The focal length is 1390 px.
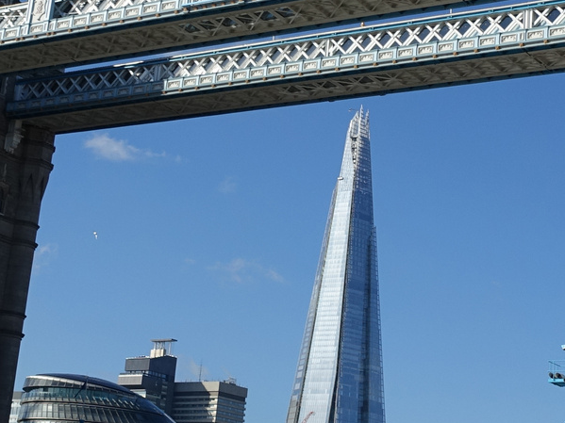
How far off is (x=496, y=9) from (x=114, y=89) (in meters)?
18.2

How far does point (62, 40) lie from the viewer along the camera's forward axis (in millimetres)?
56280

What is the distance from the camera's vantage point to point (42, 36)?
56.2 m

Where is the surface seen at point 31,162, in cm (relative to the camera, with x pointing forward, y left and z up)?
(6645, 1208, 236)

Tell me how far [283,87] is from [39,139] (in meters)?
16.1

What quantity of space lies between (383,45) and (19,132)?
21246 mm

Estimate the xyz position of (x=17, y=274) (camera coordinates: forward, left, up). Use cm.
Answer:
(6527, 1250, -297)

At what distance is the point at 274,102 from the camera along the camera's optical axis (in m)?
57.8

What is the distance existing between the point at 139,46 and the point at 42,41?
13.0 feet

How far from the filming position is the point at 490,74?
5221 cm

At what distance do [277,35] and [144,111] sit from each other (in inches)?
299

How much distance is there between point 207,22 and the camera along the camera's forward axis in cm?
5395

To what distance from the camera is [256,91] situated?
56.8 metres

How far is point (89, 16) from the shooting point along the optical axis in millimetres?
55703

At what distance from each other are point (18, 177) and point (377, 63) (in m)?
21.7

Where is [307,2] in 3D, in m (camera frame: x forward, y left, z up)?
(51.23, -0.93, 7.74)

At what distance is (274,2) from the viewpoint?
51565 millimetres

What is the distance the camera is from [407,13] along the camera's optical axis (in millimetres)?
52875
